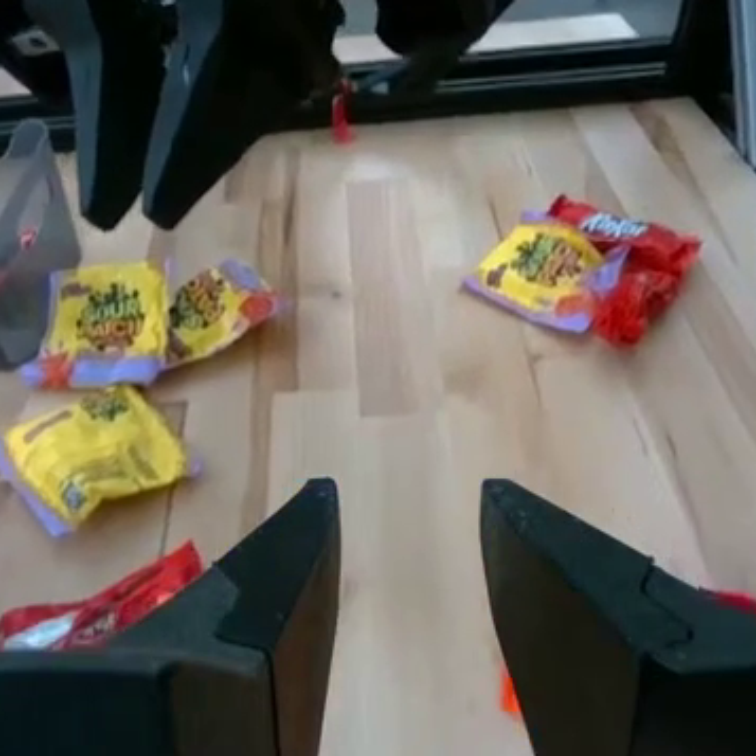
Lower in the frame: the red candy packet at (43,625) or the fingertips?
The red candy packet at (43,625).
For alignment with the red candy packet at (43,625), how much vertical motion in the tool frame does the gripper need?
Down 4.5 inches.
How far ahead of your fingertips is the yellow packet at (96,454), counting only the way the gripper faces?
7.2 inches.
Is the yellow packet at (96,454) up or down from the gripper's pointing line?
Down.
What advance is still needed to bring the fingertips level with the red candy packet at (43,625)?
4.4 inches.
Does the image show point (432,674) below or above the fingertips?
Below.
